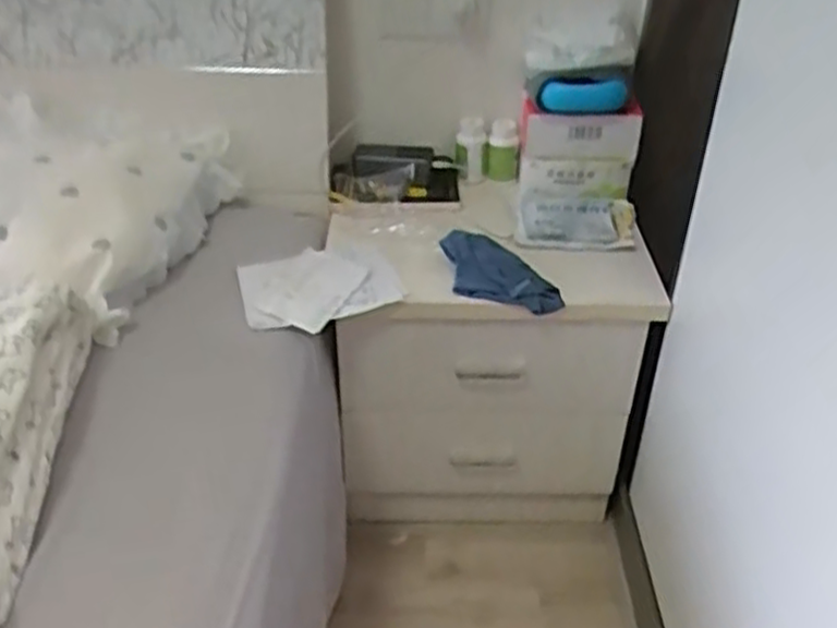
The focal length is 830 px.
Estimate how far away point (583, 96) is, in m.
1.238
